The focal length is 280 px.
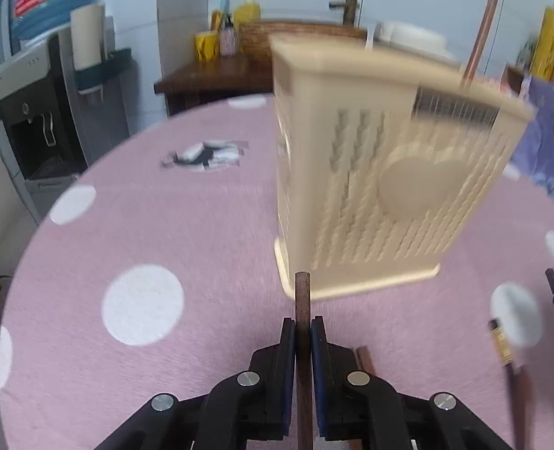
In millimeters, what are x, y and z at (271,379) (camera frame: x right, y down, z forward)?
(-2, 46, 74)

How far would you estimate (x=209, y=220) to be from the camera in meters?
0.247

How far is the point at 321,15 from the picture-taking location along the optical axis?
2.719ft

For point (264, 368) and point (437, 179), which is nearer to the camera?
point (264, 368)

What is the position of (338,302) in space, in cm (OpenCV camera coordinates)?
(4.3, 5.4, 18.8)

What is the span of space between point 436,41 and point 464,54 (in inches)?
23.25

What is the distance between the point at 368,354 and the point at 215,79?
71.4cm

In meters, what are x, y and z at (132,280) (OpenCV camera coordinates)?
(-0.117, 0.042, 0.199)

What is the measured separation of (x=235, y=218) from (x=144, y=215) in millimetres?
94

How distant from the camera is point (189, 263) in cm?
21.3

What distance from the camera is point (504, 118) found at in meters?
0.097

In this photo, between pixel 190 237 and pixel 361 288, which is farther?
pixel 190 237

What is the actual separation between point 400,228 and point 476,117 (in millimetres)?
78

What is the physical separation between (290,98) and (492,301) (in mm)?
228

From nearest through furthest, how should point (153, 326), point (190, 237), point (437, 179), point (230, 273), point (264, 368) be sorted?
point (264, 368), point (437, 179), point (153, 326), point (230, 273), point (190, 237)

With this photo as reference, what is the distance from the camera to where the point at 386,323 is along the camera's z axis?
175mm

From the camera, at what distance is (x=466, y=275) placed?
203mm

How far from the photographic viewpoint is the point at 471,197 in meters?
0.140

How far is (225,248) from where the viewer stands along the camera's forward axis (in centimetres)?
22.4

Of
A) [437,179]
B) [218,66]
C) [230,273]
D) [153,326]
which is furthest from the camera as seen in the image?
[218,66]

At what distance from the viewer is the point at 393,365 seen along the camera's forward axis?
152 mm

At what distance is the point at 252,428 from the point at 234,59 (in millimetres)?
985

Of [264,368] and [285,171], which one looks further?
[285,171]
